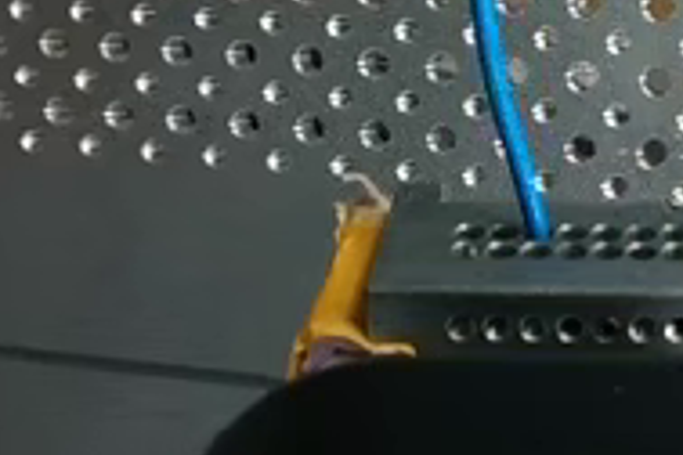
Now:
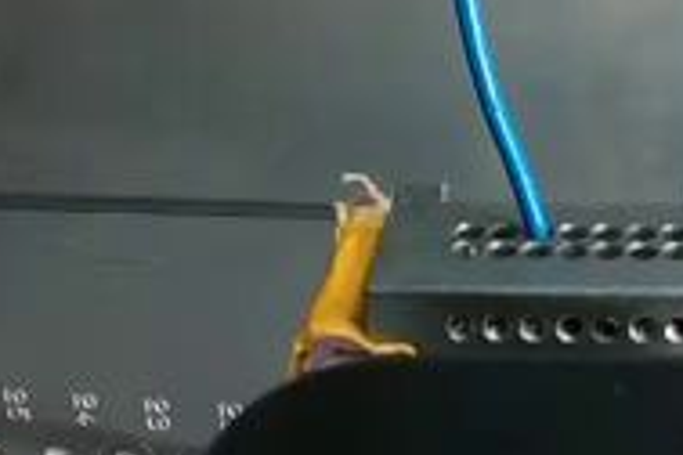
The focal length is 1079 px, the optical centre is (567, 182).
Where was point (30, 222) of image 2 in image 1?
[61, 372]
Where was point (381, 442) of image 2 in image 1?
on the gripper
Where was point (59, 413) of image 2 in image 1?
out of view
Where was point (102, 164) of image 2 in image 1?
[121, 333]
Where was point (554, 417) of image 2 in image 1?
on the gripper
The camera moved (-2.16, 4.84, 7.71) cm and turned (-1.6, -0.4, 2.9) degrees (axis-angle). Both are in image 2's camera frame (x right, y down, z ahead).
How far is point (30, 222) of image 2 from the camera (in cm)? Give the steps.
Same point in image 1: (61, 372)
Lens distortion: small
Corrected for the turn = (61, 372) rotated by (1.6, 0.4, -2.9) degrees = (82, 365)
Shift in y = 365 - 222 = 143 px
Pixels from centre = 365 - 182 = 183 px
Depth = (focal length × move down - pixels from centre × move ahead) / shift = (1079 × 4.84 - 183 × 7.71) / 143 = (5222.36 - 1410.93) / 143 = 3811.43 / 143 = 26.7 cm
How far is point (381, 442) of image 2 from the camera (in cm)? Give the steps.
Same point in image 1: it moves with the camera, so can't triangulate
Depth ≈ 8.0 cm
